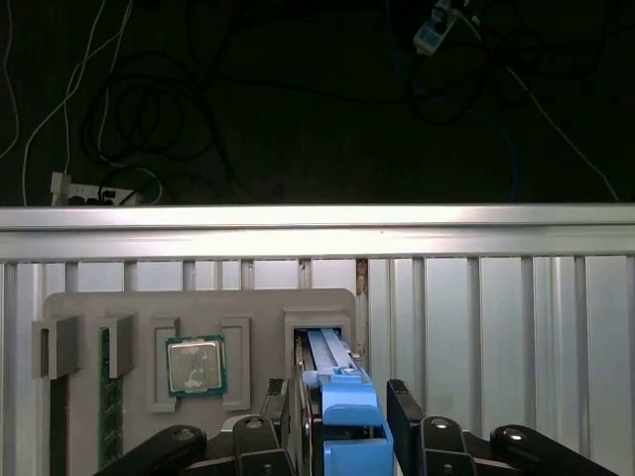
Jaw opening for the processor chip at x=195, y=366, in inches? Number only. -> 1.4
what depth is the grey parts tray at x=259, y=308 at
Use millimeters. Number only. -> 261
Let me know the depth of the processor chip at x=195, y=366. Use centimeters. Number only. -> 24.6
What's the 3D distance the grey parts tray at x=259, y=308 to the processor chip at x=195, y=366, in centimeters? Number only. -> 5.3
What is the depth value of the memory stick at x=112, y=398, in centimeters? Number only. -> 24.1
